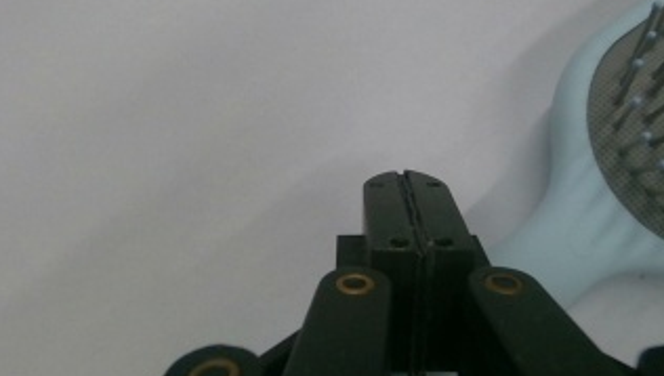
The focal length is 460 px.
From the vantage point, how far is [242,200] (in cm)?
13.2

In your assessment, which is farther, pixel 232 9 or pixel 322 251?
pixel 232 9

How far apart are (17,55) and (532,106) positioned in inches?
6.55

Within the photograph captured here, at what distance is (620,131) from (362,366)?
0.275 ft

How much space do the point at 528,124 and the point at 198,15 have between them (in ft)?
0.366

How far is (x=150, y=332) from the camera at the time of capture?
123mm

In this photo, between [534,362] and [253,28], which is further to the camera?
[253,28]

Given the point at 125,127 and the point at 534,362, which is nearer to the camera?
the point at 534,362

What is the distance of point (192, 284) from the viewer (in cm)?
12.6

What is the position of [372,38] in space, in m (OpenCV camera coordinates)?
(0.013, -0.048, 0.145)

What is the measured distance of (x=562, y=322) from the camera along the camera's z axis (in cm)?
5.9

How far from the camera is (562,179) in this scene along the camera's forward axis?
100 millimetres

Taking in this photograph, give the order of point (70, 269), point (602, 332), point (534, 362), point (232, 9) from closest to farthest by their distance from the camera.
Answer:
point (534, 362)
point (602, 332)
point (70, 269)
point (232, 9)

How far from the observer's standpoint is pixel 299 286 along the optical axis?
123 millimetres

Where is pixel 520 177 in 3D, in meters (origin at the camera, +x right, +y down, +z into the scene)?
(0.053, -0.003, 0.126)

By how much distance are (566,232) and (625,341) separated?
0.035 meters

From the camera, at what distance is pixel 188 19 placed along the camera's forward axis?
6.05 inches

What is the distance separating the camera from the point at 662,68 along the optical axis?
0.097 m

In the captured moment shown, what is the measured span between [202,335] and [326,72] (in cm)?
8.4

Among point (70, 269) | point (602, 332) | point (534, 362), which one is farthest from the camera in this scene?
point (70, 269)

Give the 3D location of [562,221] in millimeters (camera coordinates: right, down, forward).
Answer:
(51, 7, 98)

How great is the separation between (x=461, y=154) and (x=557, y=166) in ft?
0.104

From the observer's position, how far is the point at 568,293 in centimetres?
9.7
